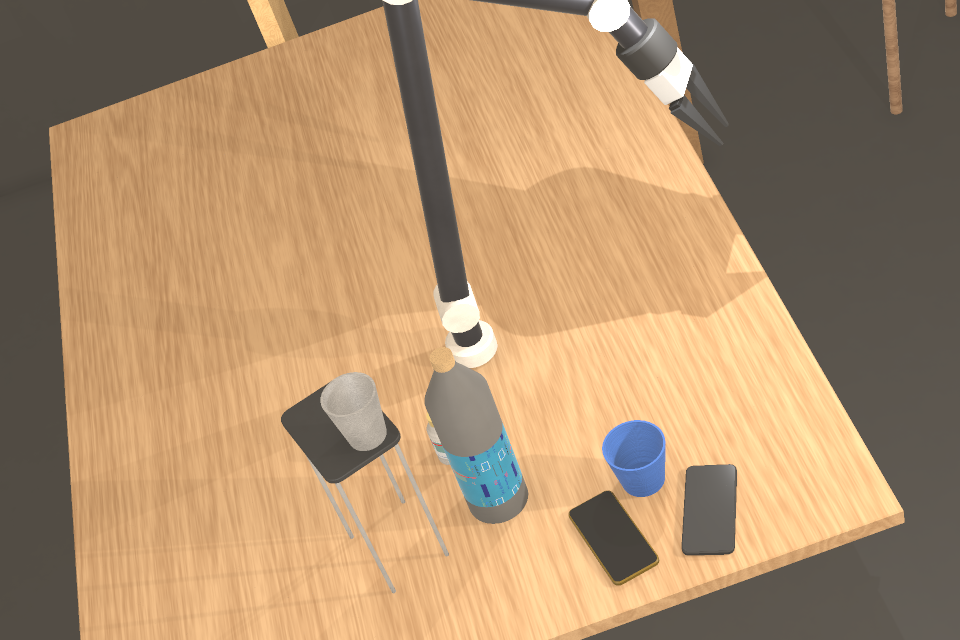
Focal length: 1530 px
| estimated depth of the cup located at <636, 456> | 2.15 metres |
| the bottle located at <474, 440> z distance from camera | 2.02 metres |
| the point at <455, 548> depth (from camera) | 2.14 metres |
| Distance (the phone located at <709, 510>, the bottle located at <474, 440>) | 0.34 metres |
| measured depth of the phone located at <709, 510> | 2.07 metres |
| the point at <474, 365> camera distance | 2.36 metres |
